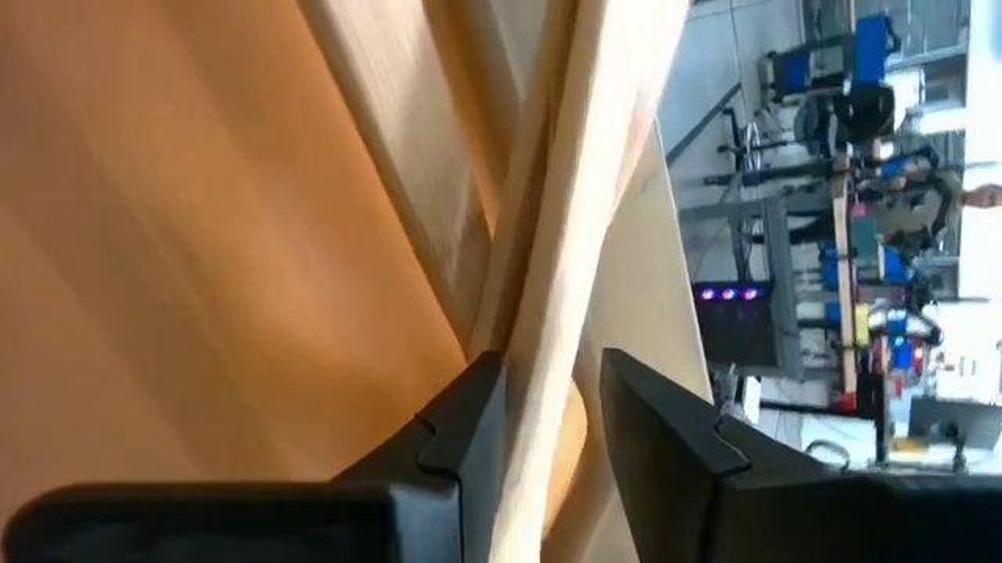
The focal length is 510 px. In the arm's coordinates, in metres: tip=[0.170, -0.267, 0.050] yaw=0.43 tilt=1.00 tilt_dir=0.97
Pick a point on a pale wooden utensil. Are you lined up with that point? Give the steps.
Pale wooden utensil: at (548, 235)
Where the gripper would land if lowered vertically: (370, 354)
Gap right in the picture: about -0.014 m, ignoring height (the point only appears right of the landing spot because of the viewpoint)
Gap up in the picture: about 0.026 m
Picture right, in the arm's axes = (cos(yaw), sin(yaw)) = (cos(0.43), sin(0.43)) = (0.909, 0.417)
Picture up, in the arm's axes = (-sin(yaw), cos(yaw)) = (-0.417, 0.909)
Move = gap right * picture right + gap up * picture up = -0.014 * (0.909, 0.417) + 0.026 * (-0.417, 0.909) = (-0.024, 0.018) m
Goal = tip + move = (0.170, -0.267) + (-0.024, 0.018) = (0.146, -0.249) m
Length of the move = sqrt((-0.024)^2 + 0.018^2) = 0.030 m
Lined up (within 0.02 m)? 0.030 >= 0.02, so no
